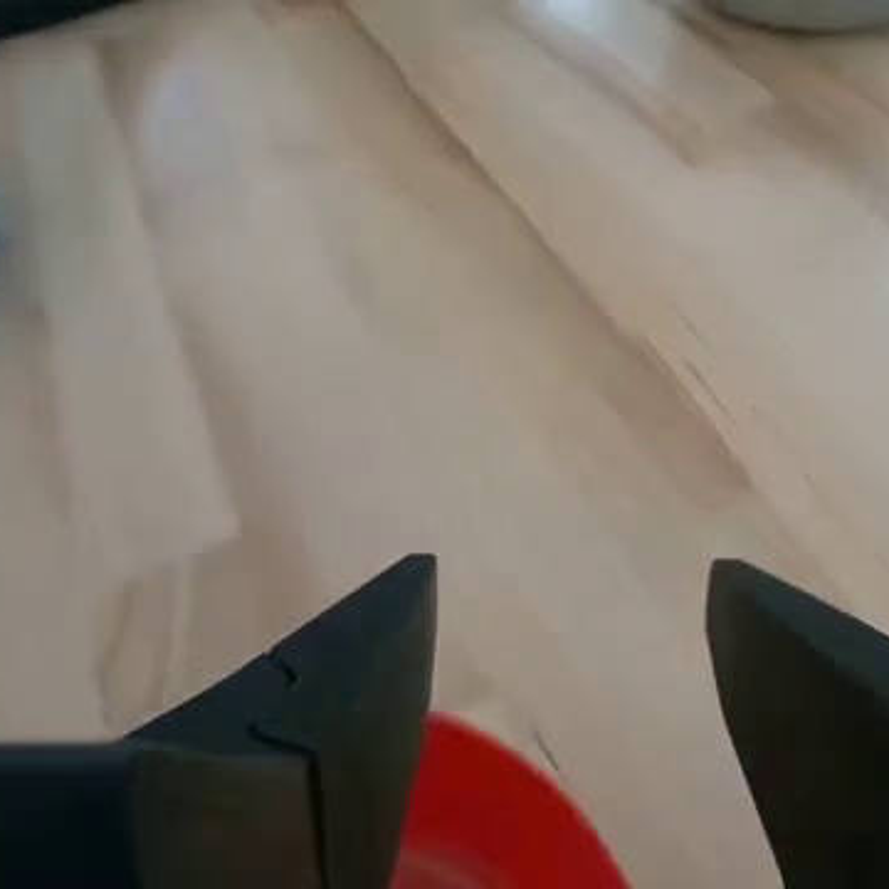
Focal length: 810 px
Q1. If we only count the gripper's forward direction, how far is the red round plastic bowl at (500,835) from the fingertips? Measure in millimetres. Tell me briefly.
A1. 31 millimetres more.

Q2. alignment move for the red round plastic bowl? Measure in millimetres. Reply in plain English.
A2. 13 millimetres to the left and 77 millimetres down to line up with the red round plastic bowl.

